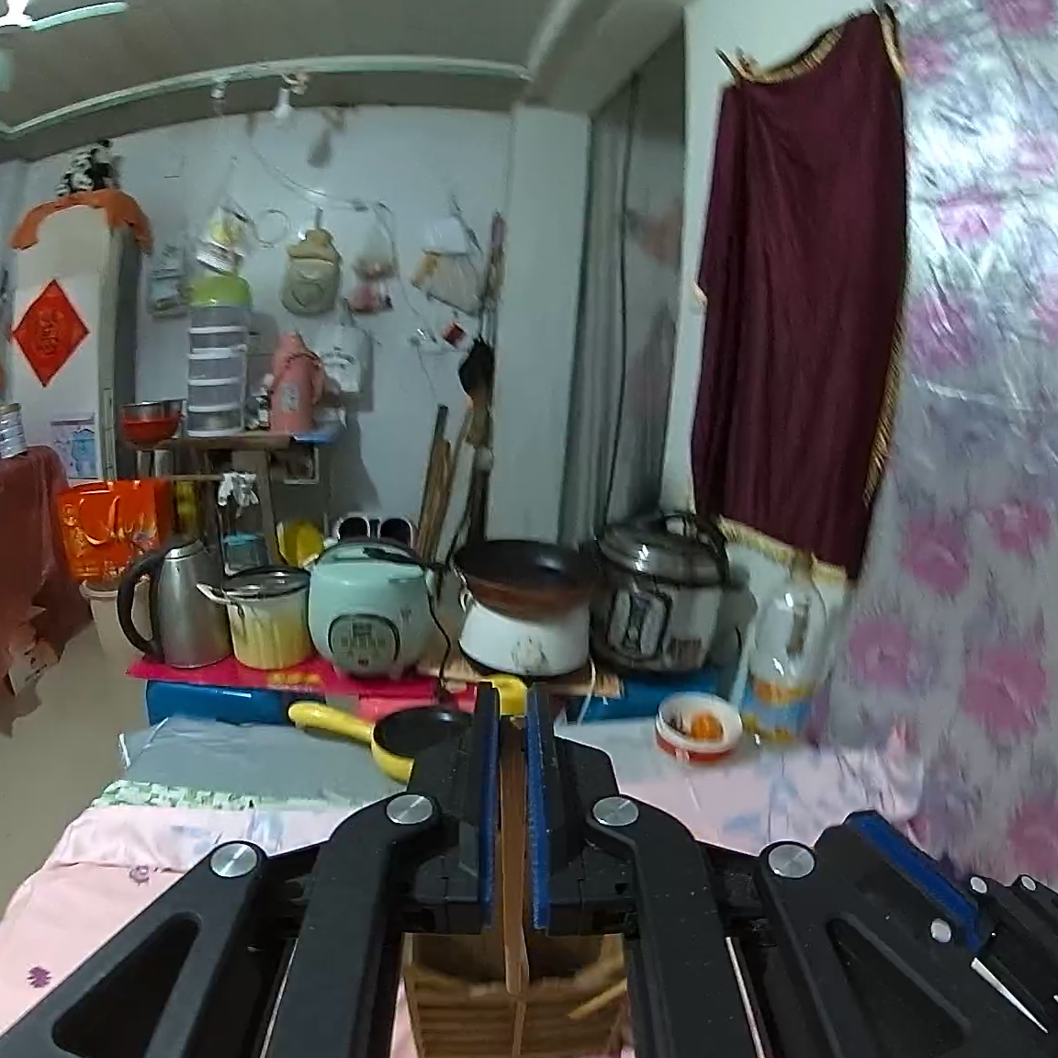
Would moving the steel kettle a bit to the left, as the camera sees it, bring it sideways closer to the mint-green rice cooker near (x=364, y=613)?
no
Would moving the steel kettle leftward in the camera view bring it horizontally closer to the silver pressure cooker near (x=658, y=590)?
no
To bring the mint-green rice cooker near (x=364, y=613) horizontally closer to the silver pressure cooker near (x=658, y=590), is moving it leftward in the image the wrong way?
yes
